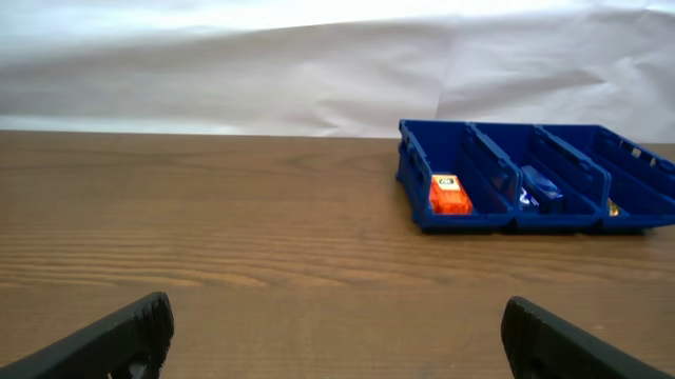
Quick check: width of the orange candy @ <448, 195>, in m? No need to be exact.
about 0.04 m
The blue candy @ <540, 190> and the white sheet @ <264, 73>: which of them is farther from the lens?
the white sheet
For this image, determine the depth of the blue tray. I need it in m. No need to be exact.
about 0.39 m
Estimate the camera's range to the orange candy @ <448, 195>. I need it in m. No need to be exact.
about 0.40 m
